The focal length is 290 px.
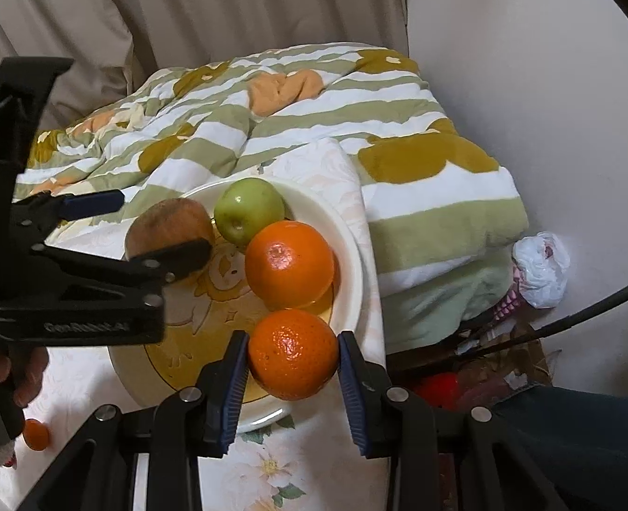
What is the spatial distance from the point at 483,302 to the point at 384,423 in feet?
1.80

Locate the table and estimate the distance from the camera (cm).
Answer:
(314, 463), 14.8 cm

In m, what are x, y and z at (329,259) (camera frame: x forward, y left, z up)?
(0.179, -0.009, -0.002)

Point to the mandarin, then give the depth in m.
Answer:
(293, 353), 0.100 m

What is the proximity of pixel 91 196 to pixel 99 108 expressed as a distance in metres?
1.32

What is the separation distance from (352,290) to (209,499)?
0.591ft

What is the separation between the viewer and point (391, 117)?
587 mm

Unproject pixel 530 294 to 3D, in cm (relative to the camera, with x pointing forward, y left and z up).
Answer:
(47.2, -45.6, -7.5)

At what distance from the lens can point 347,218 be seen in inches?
8.99

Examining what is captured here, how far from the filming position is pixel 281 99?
67.3cm

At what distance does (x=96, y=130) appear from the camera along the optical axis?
75.5cm

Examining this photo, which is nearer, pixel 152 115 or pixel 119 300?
pixel 119 300

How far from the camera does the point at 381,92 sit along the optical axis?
63.6 centimetres

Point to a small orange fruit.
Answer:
(35, 435)

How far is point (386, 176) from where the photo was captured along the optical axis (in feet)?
1.34

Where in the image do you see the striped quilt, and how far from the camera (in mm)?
(290, 136), 616 mm

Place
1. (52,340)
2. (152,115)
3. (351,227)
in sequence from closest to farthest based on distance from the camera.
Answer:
(52,340)
(351,227)
(152,115)

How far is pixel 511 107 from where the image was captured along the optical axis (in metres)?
0.50

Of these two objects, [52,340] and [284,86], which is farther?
[284,86]

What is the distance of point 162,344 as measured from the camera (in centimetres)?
19.6

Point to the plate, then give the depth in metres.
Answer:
[349,248], 0.186 metres

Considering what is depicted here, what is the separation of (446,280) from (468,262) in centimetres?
5.2
